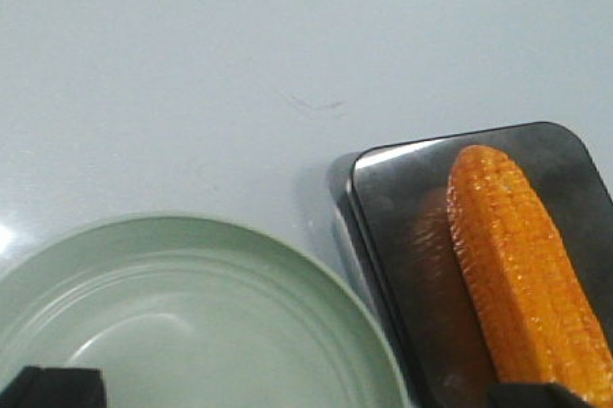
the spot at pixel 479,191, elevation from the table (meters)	0.073
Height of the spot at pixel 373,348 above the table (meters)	0.027
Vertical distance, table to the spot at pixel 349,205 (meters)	0.030
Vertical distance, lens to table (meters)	0.312
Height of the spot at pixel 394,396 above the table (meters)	0.028
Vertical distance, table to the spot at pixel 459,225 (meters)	0.058
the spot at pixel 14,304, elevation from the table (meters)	0.022
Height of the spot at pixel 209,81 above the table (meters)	0.000
